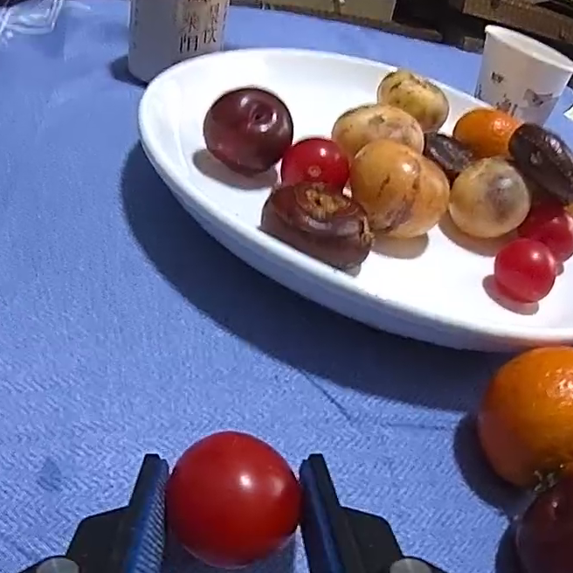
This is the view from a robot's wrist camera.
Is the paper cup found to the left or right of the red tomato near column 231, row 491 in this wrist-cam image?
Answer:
right
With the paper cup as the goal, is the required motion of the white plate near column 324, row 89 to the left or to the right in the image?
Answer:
right
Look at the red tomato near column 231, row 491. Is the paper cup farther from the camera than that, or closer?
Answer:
farther
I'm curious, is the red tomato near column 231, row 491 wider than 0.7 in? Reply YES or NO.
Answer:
YES
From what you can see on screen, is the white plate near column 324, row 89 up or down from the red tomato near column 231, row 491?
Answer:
up
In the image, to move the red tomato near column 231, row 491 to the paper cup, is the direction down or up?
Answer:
up
